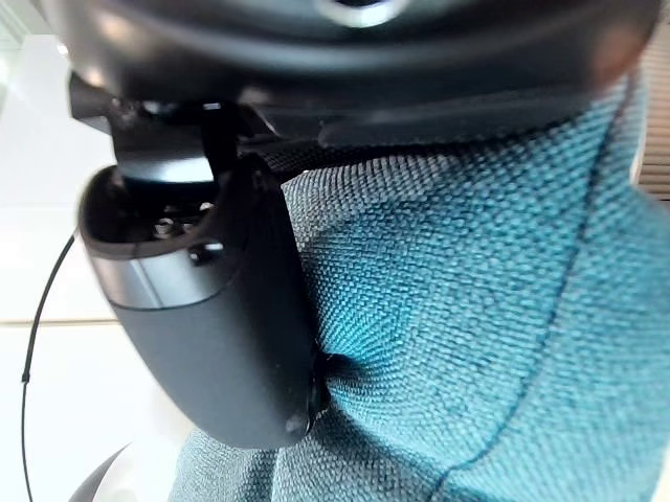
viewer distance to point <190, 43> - 4.2 centimeters.
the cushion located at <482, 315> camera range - 5.7 centimeters.
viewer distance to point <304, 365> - 7.2 centimeters.
